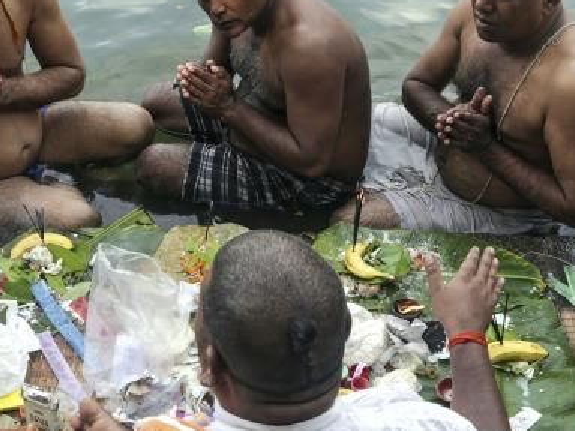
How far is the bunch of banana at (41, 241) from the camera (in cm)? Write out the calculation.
Endpoints: (9, 253), (73, 241)
Actual size ≈ 32.0 cm
Size in pixels = √((73 - 9)² + (253 - 241)²) = 65 px
Focal length ≈ 1030 px
Distance from the camera = focal length · actual size / size in pixels = 1030 · 32.0 / 65 = 507.1 cm
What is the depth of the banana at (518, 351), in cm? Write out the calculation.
Endpoints: (488, 353), (547, 350)
Actual size ≈ 25.5 cm
Size in pixels = √((547 - 488)² + (353 - 350)²) = 59 px
Distance from the camera = focal length · actual size / size in pixels = 1030 · 25.5 / 59 = 445.2 cm
